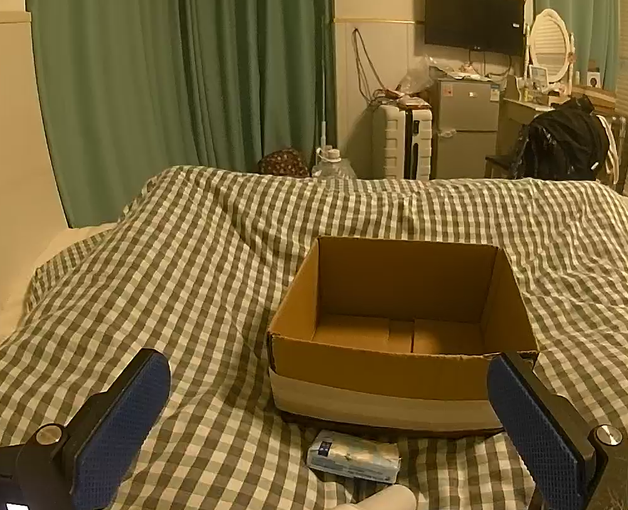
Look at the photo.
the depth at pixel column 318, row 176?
1864 mm.
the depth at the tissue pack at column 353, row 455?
278 mm.
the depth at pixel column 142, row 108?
1443 mm.
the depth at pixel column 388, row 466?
269 mm.
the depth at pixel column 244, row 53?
2227 mm.
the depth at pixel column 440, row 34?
2076 mm.
